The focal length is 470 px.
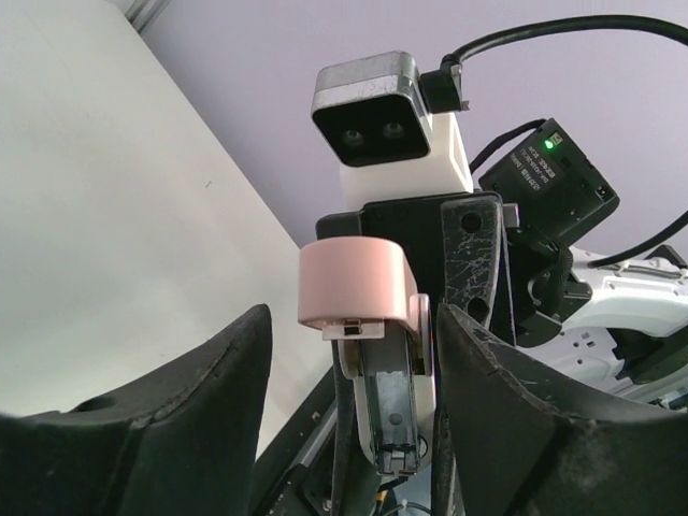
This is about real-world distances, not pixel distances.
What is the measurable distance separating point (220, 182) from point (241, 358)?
2.159 ft

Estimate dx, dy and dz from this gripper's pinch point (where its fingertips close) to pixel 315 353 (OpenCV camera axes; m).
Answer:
(-0.043, 0.115, 0.502)

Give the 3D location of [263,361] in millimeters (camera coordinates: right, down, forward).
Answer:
(-23, 30, 135)

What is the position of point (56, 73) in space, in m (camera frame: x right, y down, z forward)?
(-0.352, -0.226, 0.578)

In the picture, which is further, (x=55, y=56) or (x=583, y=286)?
(x=55, y=56)

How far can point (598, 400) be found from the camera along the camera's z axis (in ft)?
0.24

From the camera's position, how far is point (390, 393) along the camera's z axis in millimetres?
144

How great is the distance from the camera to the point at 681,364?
44.1 cm

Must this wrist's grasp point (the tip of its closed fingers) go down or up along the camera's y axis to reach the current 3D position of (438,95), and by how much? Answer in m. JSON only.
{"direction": "up", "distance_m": 0.083}

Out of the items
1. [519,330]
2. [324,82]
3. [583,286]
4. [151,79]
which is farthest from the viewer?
[151,79]

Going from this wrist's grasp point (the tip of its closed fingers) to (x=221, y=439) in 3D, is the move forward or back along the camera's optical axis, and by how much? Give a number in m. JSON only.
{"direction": "back", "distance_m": 0.055}

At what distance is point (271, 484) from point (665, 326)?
403 mm

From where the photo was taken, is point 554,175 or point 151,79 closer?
point 554,175

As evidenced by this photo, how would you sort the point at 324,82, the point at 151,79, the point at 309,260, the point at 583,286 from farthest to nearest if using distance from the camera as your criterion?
the point at 151,79, the point at 583,286, the point at 324,82, the point at 309,260

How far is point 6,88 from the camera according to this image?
1.633 feet

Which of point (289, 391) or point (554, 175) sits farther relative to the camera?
point (289, 391)

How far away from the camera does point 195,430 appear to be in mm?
80

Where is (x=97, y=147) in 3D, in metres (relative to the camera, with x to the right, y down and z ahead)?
(-0.290, -0.129, 0.553)

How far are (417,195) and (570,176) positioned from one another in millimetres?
92

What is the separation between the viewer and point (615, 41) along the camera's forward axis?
0.65 metres

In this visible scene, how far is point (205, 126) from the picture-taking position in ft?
2.64

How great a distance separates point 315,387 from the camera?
606 millimetres

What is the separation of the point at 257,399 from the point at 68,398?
306 mm

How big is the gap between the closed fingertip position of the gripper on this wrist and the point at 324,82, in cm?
9.5

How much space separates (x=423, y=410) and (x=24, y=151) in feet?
1.61

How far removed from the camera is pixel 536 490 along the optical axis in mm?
66
